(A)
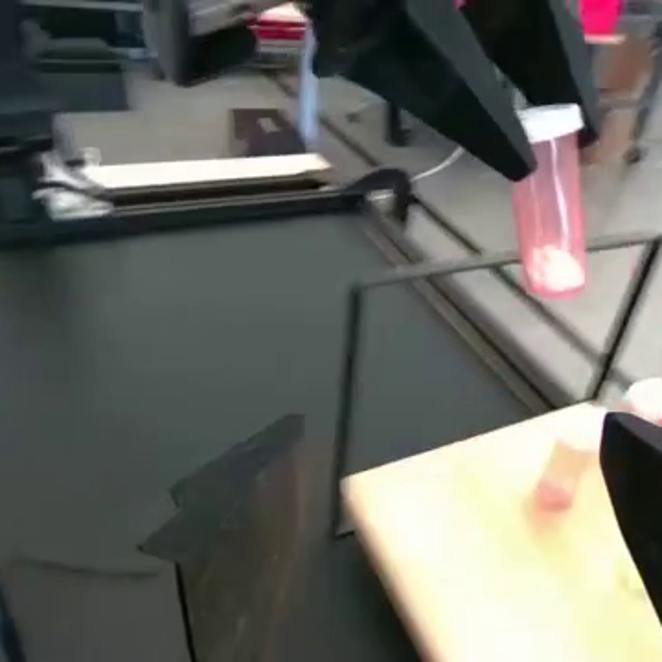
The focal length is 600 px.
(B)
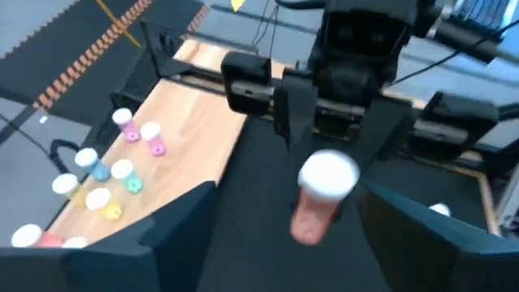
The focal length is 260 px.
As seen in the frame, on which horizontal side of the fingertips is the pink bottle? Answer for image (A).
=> right
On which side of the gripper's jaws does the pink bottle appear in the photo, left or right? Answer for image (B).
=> left
